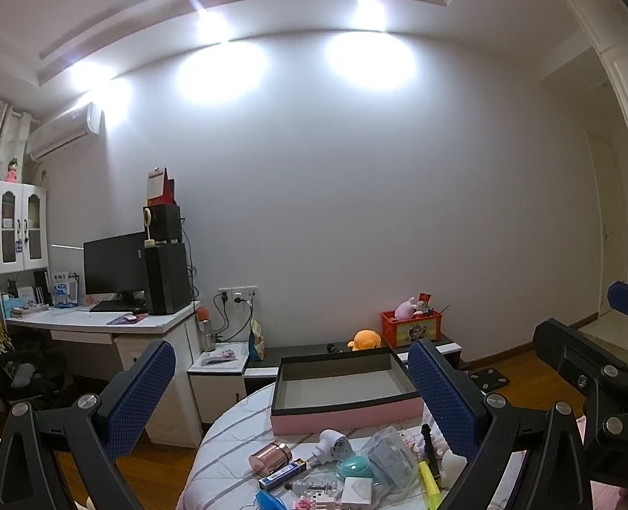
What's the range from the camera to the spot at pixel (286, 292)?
roughly 1.65 m
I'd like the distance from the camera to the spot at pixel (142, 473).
roughly 0.85 m
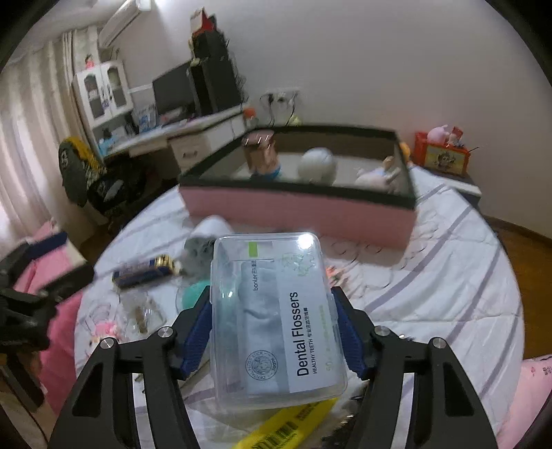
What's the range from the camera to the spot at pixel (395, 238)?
roughly 0.17 m
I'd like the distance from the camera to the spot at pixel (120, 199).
roughly 1.49 m
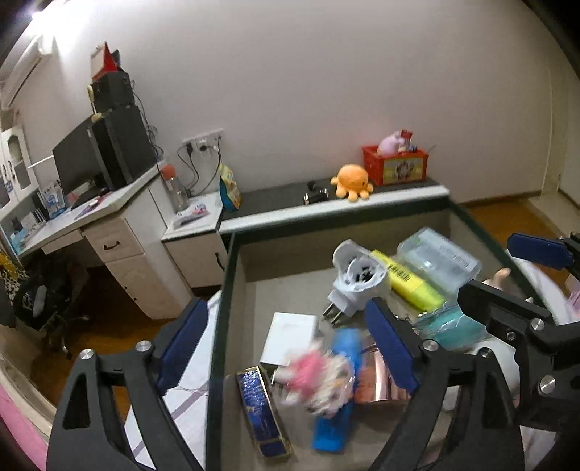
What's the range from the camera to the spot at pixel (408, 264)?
roughly 0.20 m
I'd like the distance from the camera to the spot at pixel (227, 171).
roughly 1.07 m
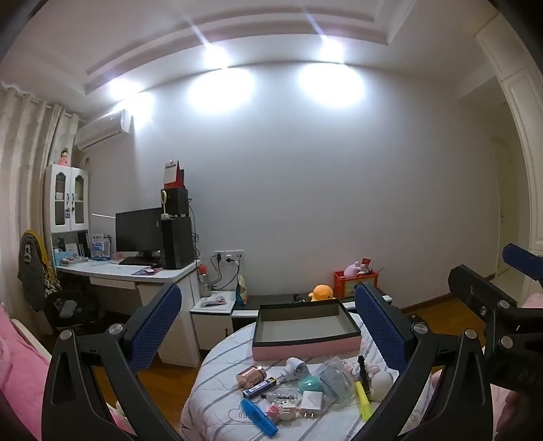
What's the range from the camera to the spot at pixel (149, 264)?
roughly 1.43 m
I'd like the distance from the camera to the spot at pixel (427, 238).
roughly 1.61 m
